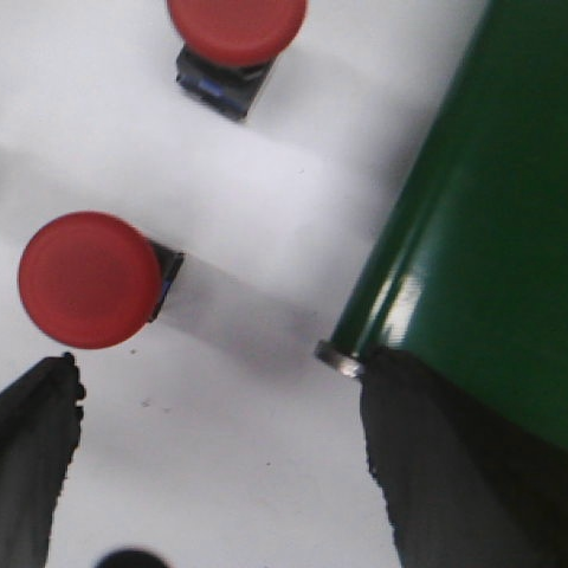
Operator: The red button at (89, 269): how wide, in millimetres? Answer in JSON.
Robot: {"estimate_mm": 38}
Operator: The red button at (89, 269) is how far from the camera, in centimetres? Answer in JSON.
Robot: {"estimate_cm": 15.6}
